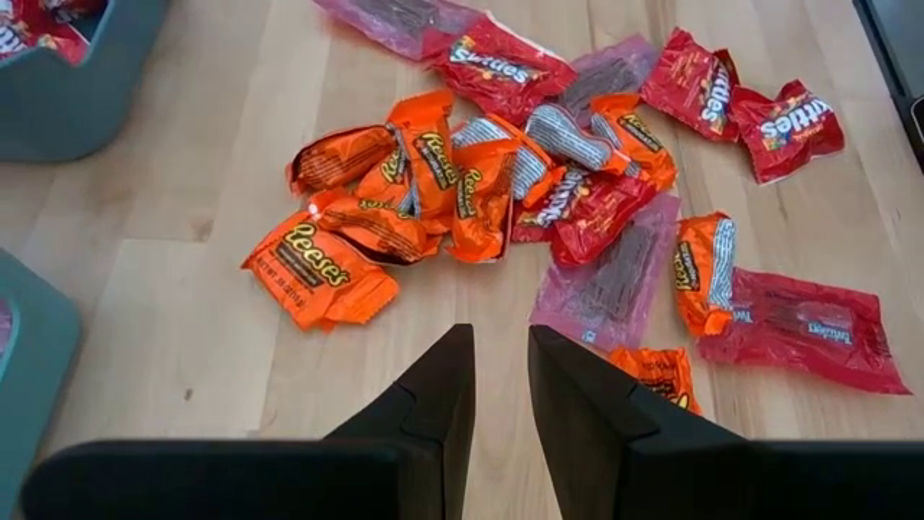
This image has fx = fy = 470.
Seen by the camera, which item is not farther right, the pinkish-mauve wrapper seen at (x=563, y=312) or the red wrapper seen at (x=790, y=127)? the pinkish-mauve wrapper
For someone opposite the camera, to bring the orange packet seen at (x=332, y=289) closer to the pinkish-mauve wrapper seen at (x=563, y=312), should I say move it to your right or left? left
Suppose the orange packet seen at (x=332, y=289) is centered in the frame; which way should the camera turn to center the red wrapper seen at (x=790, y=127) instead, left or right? right
